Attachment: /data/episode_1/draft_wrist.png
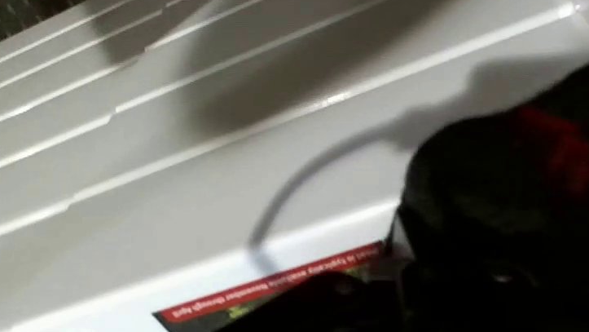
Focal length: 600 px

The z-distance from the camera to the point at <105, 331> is 21.6 centimeters.
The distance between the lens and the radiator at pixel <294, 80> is 26.9 centimeters.
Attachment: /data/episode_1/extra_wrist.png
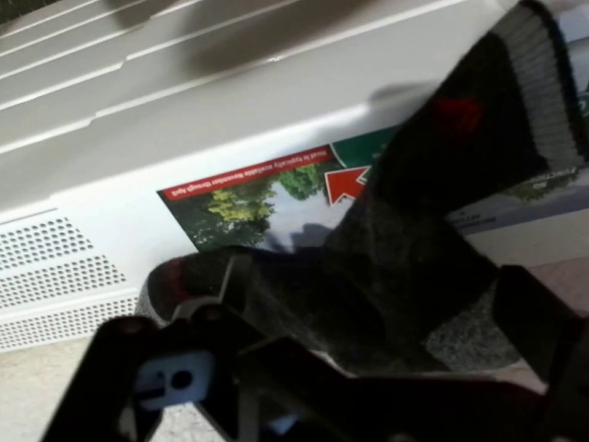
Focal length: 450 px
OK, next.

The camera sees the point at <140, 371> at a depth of 9.3 centimeters.
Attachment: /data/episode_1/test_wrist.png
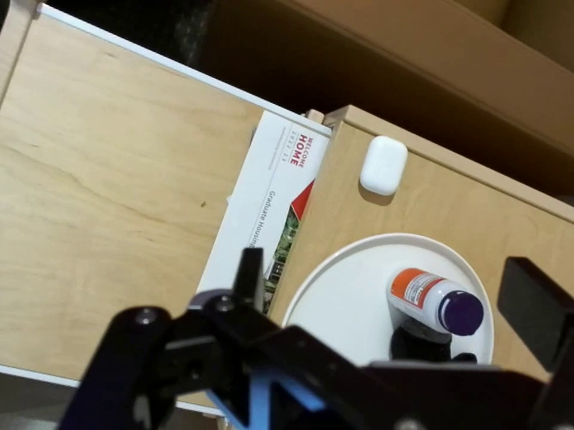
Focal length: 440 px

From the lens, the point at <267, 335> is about 9.6 centimeters away.
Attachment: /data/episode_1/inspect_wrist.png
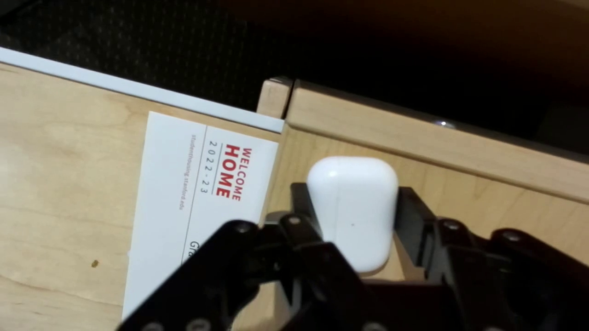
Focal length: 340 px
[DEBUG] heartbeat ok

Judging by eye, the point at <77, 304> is 25.0 centimeters from the camera.
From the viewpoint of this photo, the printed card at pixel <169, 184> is 22.0 centimeters away.
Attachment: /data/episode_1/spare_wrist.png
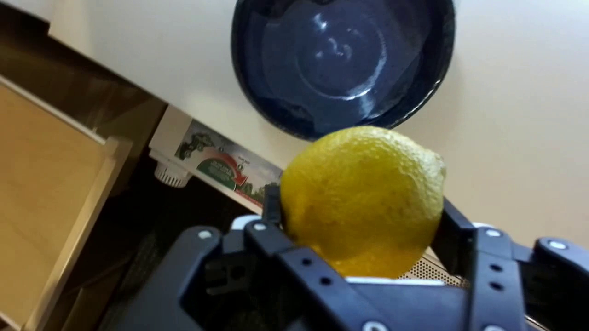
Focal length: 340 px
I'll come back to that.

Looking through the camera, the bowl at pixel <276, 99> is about 32.9 centimeters away.
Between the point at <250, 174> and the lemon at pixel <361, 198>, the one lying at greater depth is the point at <250, 174>.
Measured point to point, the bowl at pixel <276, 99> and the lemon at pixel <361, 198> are 22.3 centimeters apart.
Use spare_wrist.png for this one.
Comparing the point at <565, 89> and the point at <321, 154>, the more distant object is the point at <565, 89>.
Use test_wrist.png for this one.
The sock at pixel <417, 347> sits 47.8 centimeters from the camera.
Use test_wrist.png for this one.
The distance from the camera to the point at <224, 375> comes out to 11.7 centimeters.
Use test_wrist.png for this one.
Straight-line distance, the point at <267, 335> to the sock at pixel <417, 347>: 42.8 centimeters.
